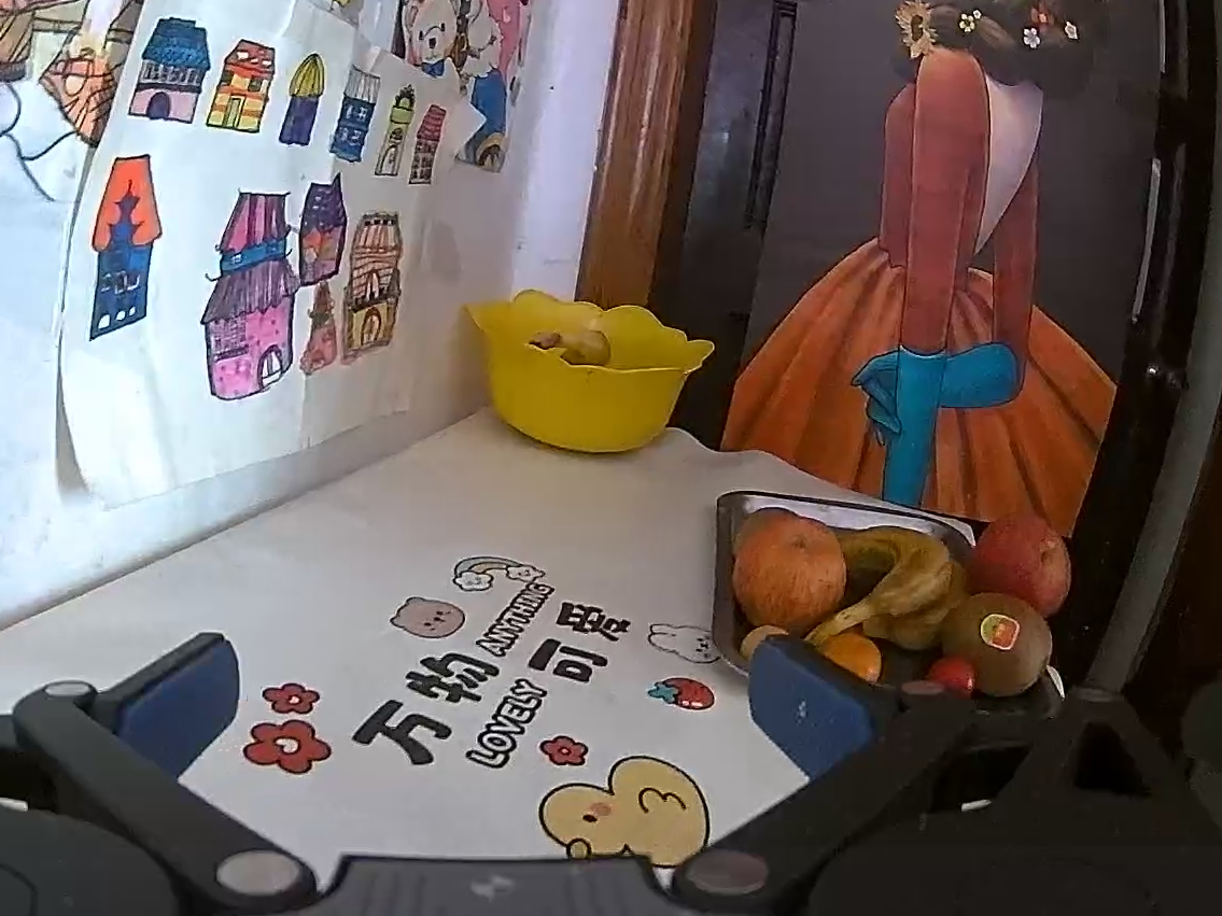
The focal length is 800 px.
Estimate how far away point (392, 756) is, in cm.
28.3
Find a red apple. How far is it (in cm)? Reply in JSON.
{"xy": [1019, 564], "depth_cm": 39.3}
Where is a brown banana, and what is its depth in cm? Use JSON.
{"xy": [897, 579], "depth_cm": 39.9}
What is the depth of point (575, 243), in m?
0.827
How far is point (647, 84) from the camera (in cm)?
75.8
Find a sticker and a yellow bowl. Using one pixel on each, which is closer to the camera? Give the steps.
Sticker: pixel (997, 639), depth ≈ 35.3 cm
Yellow bowl: pixel (581, 390), depth ≈ 65.7 cm
Compare the depths: 35.3 < 65.7
Closer to the camera: sticker
